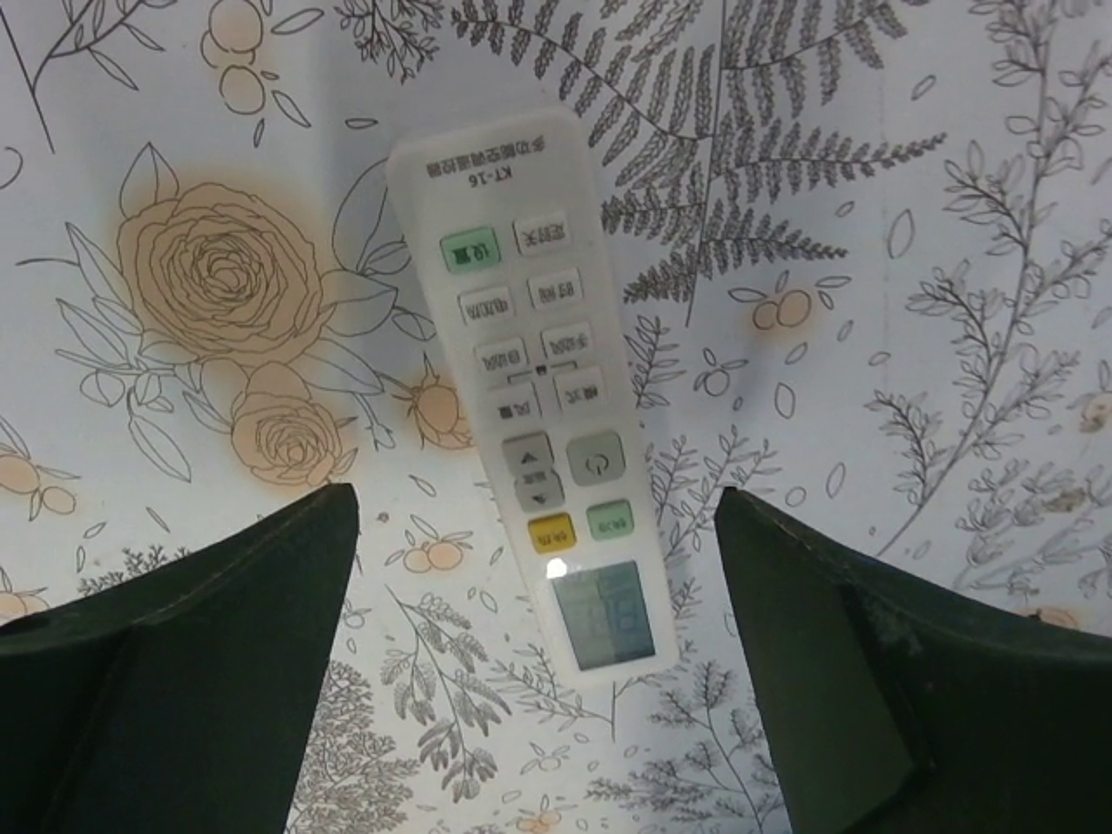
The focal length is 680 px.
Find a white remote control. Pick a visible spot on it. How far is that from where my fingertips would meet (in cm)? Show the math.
Where the fingertips would meet: at (536, 505), depth ≈ 14.9 cm
White remote control: at (496, 207), depth ≈ 12.1 cm
Forward = object depth − fingertip depth = 12.1 − 14.9 = -2.8 cm
Right of the fingertips ≈ -0.7 cm
Down from the fingertips ≈ -5.6 cm
Distance = √(forward² + right² + down²) = √((-2.8)² + (-0.7)² + (-5.6)²) = 6.3 cm
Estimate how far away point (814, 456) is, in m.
0.179
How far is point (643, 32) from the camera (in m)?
0.125
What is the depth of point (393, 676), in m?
0.213
